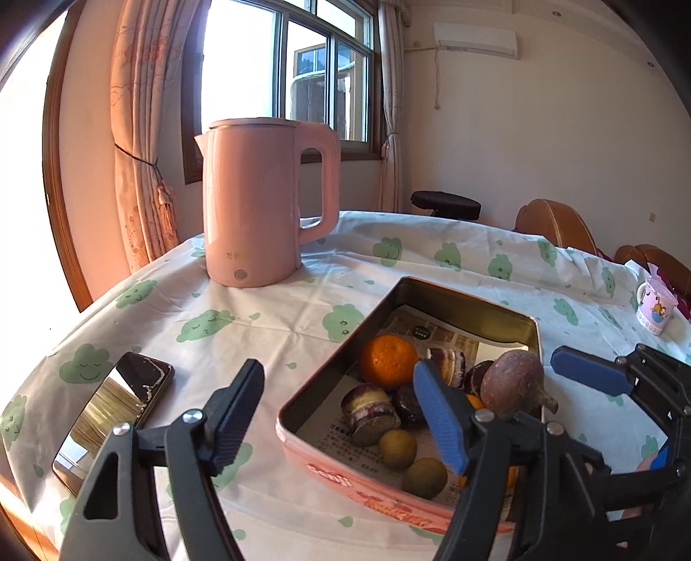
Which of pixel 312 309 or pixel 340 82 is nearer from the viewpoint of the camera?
pixel 312 309

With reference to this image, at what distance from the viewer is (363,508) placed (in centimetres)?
11.5

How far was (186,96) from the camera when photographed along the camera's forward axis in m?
0.65

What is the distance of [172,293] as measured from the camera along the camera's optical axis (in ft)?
0.95

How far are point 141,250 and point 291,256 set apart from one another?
25.31 inches

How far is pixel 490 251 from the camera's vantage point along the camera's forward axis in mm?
368

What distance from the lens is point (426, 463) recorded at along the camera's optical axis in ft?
0.39

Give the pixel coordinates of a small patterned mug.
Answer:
[655,305]

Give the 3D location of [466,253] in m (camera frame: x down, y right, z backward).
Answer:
(-0.065, 0.200, -0.372)

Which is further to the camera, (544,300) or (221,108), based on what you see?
(221,108)

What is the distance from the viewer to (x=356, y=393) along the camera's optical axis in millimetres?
157

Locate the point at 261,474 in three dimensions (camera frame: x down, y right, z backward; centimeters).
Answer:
(11.1, -4.7, -13.1)

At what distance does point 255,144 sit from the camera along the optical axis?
9.84 inches

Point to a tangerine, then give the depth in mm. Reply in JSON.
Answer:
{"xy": [388, 359], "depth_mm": 177}

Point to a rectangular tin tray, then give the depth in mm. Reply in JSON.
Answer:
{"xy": [469, 299], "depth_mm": 234}

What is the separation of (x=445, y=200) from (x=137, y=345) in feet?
6.99

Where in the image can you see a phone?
(112, 414)

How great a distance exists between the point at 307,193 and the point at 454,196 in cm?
135.4

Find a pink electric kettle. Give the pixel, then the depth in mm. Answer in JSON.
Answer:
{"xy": [264, 203], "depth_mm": 291}

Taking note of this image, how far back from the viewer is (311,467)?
120mm

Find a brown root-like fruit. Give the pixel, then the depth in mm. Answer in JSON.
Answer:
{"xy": [512, 383], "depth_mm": 127}

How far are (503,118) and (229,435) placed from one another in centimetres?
268.5

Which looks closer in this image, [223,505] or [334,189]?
[223,505]
